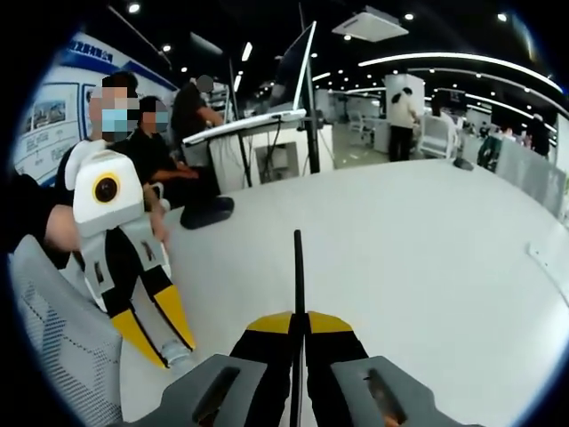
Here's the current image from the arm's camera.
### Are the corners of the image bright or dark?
Dark, from fisheye vignetting

### Guess how far the surface at [393, 198] is from the lens. [cm] A rough figure will do. Format: JSON
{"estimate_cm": 30}

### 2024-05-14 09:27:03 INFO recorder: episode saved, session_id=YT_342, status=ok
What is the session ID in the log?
YT_342

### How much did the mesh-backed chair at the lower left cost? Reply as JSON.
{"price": null, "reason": "can't tell from the photo"}

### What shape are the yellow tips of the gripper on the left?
They are long and taper towards their ends.

